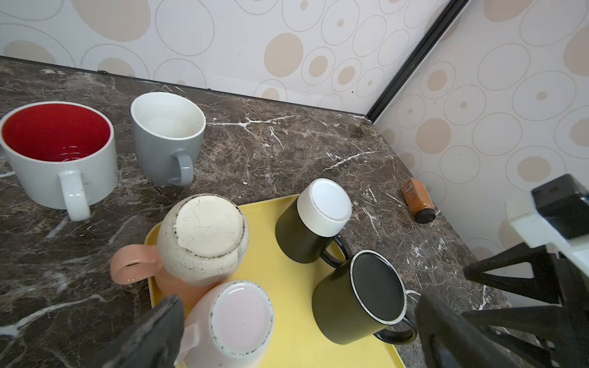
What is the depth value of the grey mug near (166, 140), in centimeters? The depth is 27.1 cm.
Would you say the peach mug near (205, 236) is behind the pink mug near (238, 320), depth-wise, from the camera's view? yes
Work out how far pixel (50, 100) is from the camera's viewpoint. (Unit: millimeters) 348 mm.
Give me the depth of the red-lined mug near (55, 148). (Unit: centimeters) It's roughly 28.1 cm from the lens.
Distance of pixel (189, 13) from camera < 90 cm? yes
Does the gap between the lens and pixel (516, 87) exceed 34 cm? yes
